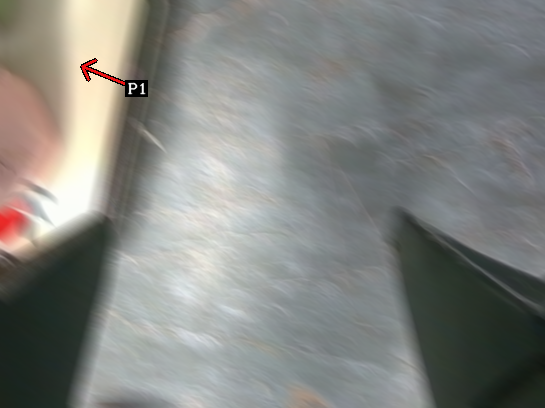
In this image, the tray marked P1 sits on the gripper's left.
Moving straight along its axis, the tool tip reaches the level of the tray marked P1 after 101mm.
